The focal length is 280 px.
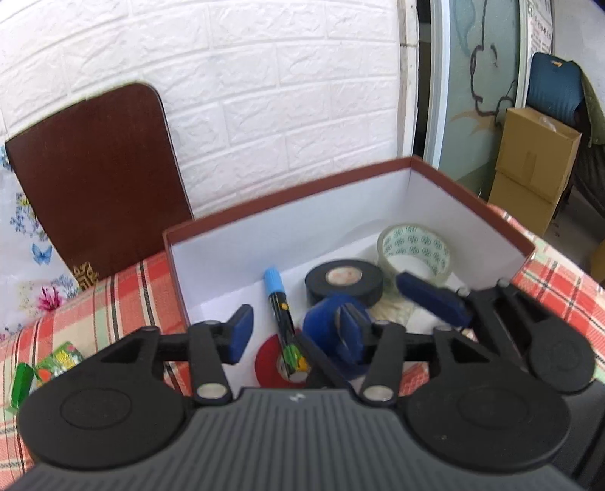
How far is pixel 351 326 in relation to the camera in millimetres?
115

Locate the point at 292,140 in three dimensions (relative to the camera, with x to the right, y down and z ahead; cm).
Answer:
(-0.3, -17.5, 45.3)

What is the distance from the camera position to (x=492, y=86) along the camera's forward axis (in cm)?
70.7

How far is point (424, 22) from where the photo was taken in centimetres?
44.5

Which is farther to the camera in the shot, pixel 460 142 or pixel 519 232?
pixel 460 142

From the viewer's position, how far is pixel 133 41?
236 millimetres

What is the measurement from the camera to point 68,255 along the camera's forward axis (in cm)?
29.7

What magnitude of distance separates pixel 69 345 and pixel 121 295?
0.102 meters

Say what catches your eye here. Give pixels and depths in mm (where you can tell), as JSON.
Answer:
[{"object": "black tape roll", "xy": [344, 281], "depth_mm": 266}, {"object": "clear printed tape roll", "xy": [416, 247]}, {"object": "blue-capped marker", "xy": [281, 309], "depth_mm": 262}, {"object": "green packet", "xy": [56, 363]}, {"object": "blue tape roll", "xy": [321, 320], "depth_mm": 156}, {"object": "dark wooden board", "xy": [95, 181], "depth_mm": 282}]

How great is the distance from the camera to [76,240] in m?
0.297

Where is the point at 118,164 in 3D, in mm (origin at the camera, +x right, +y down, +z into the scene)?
(-219, -100, 291)

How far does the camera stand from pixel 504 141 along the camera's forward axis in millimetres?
830

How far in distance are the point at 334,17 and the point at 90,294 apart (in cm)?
57.6

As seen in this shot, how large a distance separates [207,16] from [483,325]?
0.428 metres

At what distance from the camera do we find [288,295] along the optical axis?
301mm

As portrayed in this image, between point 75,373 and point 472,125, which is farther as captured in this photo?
point 472,125

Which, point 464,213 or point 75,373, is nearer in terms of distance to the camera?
point 75,373

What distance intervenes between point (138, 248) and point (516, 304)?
420 millimetres
